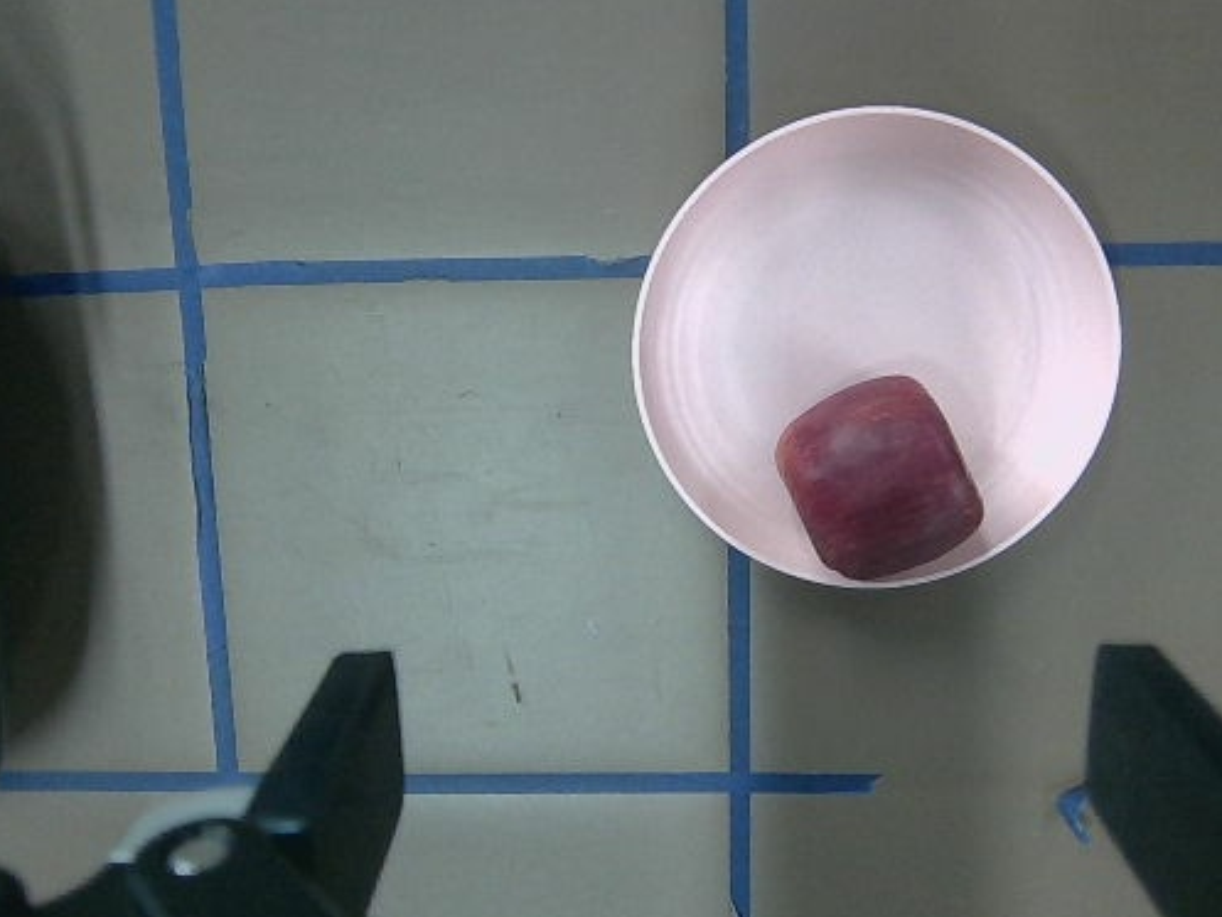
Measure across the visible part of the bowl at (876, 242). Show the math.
Real size ≈ 19.8 cm
Opposite edges: (633, 346), (1119, 346)
Size in pixels = 1119 - 633 = 486 px
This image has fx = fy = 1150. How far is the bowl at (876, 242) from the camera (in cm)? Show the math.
Distance from the camera = focal length * real size / size in pixels = 1150 * 19.8 / 486 = 46.9 cm
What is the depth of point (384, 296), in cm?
50.0
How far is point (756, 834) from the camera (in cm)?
53.6
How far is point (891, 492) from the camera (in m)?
0.429
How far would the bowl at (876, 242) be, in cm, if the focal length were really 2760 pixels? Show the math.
Distance from the camera = focal length * real size / size in pixels = 2760 * 19.8 / 486 = 112.4 cm
